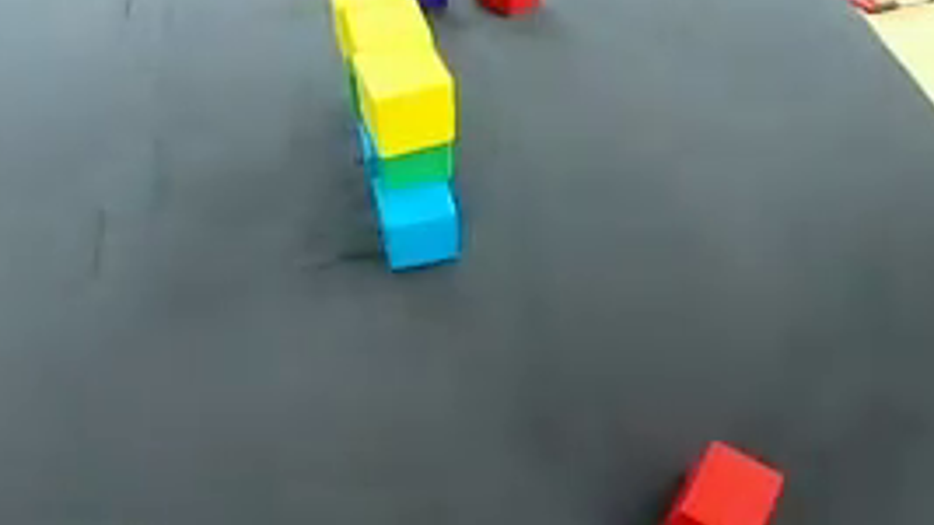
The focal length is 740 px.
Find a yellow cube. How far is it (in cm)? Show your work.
Position in the image: (404, 82)
Edge pixels: (399, 52), (416, 148)
Size in pixels = √((416 - 399)² + (148 - 52)²) = 97 px
Real size ≈ 3.7 cm
Depth = focal length × real size / size in pixels = 740 × 3.7 / 97 = 28.2 cm
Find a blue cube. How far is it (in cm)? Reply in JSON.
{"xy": [418, 218], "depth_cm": 30.1}
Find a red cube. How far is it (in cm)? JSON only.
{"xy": [722, 509], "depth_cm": 22.7}
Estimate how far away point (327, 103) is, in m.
0.39
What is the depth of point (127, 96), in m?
0.40
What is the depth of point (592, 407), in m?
0.28
